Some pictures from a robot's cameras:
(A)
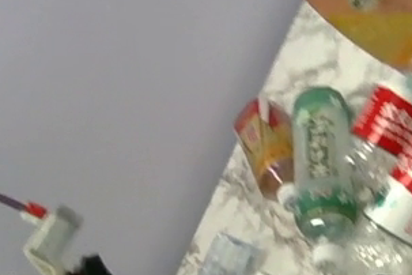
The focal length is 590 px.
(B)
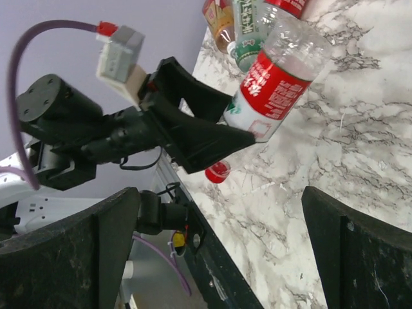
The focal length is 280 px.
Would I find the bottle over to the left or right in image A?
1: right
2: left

1

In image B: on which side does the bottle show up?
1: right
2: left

1

